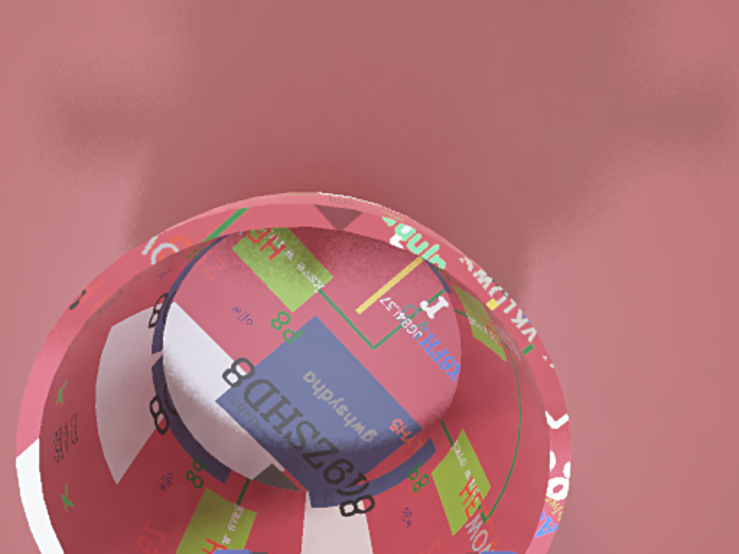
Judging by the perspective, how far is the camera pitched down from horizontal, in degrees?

76

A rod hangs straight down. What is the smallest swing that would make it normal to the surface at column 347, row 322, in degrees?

0

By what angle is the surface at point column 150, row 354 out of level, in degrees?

79

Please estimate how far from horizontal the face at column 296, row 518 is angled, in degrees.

80

